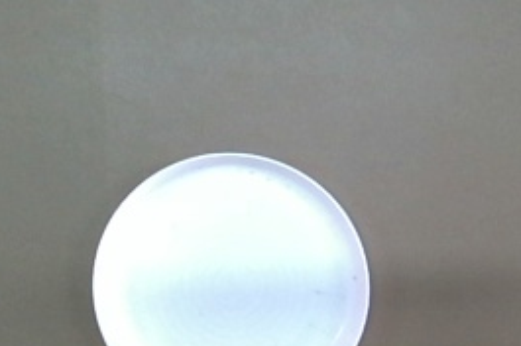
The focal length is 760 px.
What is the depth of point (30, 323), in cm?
52.5
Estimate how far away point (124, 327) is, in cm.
52.2
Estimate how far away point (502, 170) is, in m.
0.524
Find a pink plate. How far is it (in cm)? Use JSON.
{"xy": [232, 289], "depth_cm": 52.8}
